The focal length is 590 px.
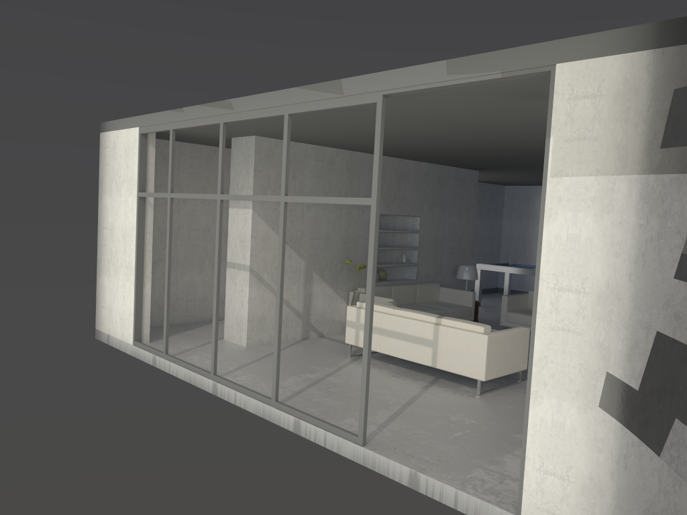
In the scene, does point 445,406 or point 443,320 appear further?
point 443,320

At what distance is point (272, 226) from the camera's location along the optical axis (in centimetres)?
721

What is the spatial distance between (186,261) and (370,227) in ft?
15.6

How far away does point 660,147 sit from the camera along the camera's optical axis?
2.80 meters

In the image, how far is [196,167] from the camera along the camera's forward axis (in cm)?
825

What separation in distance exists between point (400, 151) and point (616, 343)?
17.2 feet

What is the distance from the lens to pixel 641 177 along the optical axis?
9.38 feet

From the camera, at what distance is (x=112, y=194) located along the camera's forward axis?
7.25m

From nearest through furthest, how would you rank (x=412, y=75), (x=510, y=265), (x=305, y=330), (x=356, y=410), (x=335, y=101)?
(x=412, y=75)
(x=335, y=101)
(x=356, y=410)
(x=305, y=330)
(x=510, y=265)

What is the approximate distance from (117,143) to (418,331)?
4200 mm

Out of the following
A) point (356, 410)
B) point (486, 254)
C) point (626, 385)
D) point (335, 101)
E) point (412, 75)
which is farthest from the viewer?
point (486, 254)

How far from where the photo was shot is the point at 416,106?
456 cm

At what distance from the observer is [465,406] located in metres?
5.28

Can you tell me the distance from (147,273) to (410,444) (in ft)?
13.1

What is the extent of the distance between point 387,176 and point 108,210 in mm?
3780

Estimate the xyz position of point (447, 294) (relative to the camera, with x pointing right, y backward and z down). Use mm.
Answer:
(1609, -9179, 564)

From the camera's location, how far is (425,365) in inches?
239

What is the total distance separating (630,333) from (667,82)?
1.20 meters

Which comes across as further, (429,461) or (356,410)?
(356,410)

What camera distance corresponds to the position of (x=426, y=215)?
925cm

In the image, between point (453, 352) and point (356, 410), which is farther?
point (453, 352)

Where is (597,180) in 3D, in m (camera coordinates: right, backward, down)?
(1.28, -3.01, -0.39)

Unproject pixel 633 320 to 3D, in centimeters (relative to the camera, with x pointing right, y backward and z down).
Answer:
(141, -289, 30)
